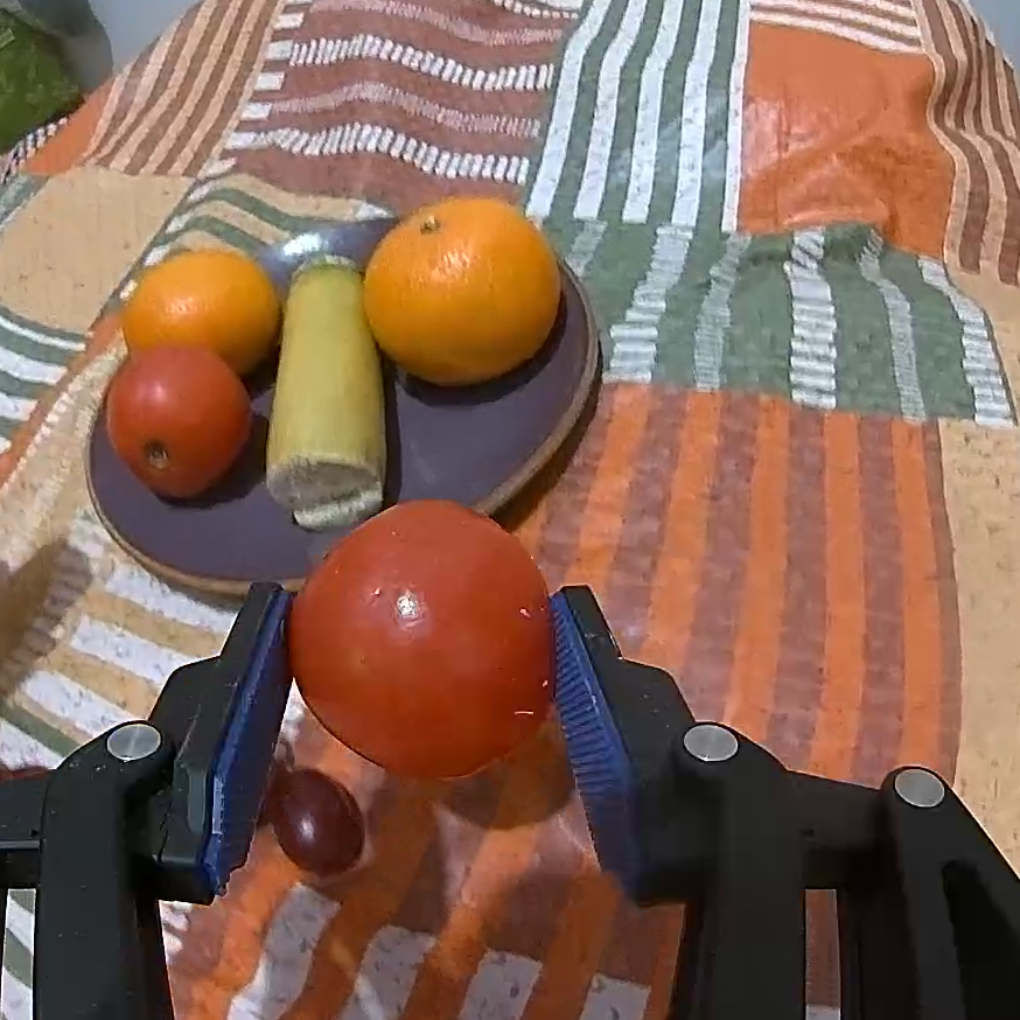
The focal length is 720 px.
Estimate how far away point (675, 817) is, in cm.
6.7
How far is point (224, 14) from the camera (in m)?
0.45
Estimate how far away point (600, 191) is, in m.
0.33
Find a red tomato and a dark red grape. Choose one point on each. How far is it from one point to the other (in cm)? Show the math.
Red tomato: at (424, 638), depth ≈ 9.8 cm
Dark red grape: at (318, 811), depth ≈ 15.1 cm
Gap in the image plane ≈ 6.4 cm
Depth gap = 15.1 - 9.8 = 5.3 cm
Distance = √(gap in the image plane² + depth gap²) = √(6.4² + 5.3²) = 8.3 cm
